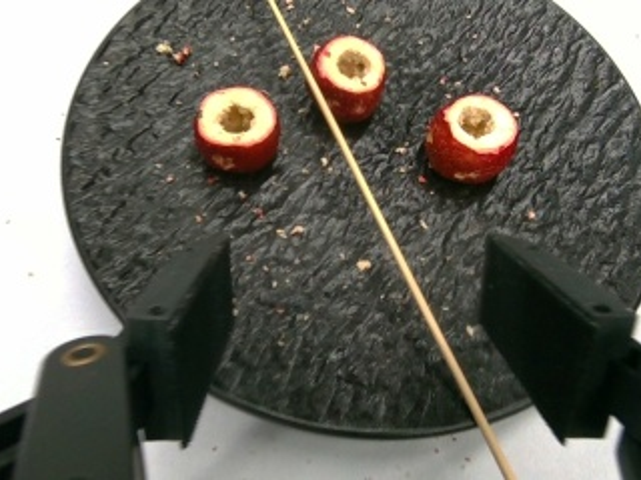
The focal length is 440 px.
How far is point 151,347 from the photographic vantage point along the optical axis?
0.219ft

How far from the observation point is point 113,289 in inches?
4.91

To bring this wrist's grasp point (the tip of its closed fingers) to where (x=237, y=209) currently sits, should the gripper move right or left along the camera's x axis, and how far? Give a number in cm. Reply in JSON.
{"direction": "left", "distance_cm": 3.6}

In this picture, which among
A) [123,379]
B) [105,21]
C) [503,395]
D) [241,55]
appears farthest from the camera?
[105,21]

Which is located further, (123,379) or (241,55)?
(241,55)

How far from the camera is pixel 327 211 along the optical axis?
15.4 cm

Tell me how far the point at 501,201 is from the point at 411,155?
0.04 metres

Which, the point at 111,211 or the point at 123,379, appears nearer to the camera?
the point at 123,379

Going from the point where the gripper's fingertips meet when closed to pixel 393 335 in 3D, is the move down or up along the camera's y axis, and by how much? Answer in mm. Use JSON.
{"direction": "down", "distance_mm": 21}

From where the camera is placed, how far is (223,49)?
6.93 inches

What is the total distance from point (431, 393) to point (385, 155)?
8.8 centimetres

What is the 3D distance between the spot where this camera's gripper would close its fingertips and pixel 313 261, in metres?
0.03

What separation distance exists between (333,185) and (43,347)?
11.1 centimetres

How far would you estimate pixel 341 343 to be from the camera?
130mm

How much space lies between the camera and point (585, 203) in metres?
0.15

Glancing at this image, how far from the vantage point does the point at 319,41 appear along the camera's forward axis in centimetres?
18.5

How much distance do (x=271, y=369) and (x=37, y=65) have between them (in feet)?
0.55

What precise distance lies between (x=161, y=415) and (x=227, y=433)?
70mm

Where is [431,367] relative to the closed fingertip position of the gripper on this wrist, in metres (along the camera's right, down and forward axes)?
(0.025, 0.029, 0.013)

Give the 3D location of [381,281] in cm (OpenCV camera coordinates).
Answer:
(2.0, 1.3, 14.3)

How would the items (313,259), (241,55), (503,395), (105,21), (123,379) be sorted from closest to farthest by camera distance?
(123,379)
(503,395)
(313,259)
(241,55)
(105,21)

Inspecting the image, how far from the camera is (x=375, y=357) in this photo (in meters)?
0.13

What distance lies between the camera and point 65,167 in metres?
0.14

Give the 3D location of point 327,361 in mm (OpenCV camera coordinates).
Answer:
(2, 35, 126)

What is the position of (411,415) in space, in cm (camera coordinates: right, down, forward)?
(2.4, 4.7, 11.7)

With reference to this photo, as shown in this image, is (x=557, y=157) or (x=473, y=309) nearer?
(x=473, y=309)
